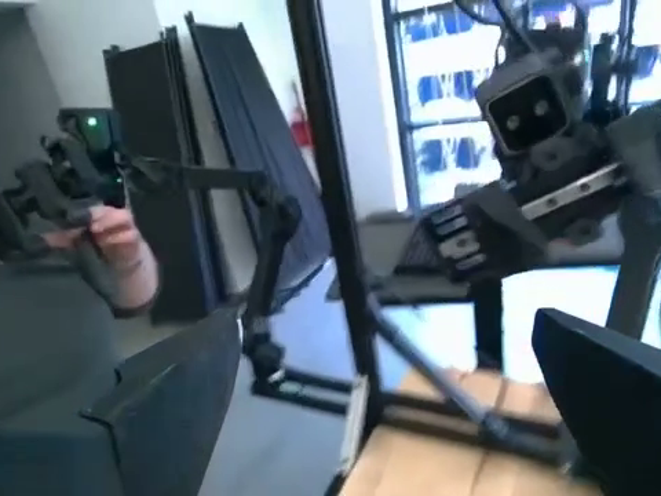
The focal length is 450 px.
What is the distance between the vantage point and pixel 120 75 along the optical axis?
280.5 centimetres

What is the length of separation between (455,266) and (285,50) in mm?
3867

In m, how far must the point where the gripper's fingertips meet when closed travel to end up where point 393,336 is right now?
0.610

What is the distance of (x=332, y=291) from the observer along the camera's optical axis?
1.169 m

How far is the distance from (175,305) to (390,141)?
6.996ft

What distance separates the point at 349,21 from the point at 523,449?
3.546 m

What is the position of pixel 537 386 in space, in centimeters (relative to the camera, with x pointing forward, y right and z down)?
(79.9, 38.4, 25.6)

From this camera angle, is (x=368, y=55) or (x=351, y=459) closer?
(x=351, y=459)

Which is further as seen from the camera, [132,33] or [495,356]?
[132,33]

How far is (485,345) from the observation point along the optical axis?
1054 mm

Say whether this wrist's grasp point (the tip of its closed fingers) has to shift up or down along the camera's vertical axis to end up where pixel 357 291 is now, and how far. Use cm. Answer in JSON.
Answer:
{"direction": "down", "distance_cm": 4.9}

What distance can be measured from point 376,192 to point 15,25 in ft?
9.213

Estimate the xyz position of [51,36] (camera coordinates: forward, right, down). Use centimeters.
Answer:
(298.8, -182.5, -138.6)

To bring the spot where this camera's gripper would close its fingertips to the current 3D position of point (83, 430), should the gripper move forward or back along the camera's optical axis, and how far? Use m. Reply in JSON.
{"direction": "back", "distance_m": 0.052}

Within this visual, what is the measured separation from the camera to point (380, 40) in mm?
3483

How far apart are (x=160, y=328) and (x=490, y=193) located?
10.484 ft

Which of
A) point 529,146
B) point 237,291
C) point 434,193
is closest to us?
point 529,146

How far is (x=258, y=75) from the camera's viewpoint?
3288mm

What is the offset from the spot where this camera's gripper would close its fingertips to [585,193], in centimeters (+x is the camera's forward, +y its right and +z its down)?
(15.6, 14.1, -5.2)

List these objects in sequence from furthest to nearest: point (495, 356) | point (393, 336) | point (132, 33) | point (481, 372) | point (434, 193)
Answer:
point (434, 193) > point (132, 33) > point (495, 356) > point (481, 372) > point (393, 336)

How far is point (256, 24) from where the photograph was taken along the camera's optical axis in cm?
344.3

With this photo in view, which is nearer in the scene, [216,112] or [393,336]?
[393,336]

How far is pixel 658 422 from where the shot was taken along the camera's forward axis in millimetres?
67

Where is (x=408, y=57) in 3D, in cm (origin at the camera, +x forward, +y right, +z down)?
(367.9, 65.4, -159.4)

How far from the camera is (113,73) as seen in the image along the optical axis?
2826 millimetres

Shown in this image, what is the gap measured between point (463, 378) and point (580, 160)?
0.681 m

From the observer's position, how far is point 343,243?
664 millimetres
